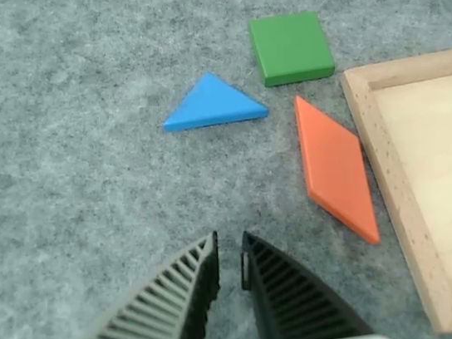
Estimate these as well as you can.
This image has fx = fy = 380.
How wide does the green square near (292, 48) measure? Close to 3.4 cm.
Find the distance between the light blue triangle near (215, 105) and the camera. Close to 16.6 cm.
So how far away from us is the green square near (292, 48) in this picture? The green square near (292, 48) sits about 17.5 cm away.
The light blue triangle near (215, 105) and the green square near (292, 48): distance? The distance is about 4.5 cm.
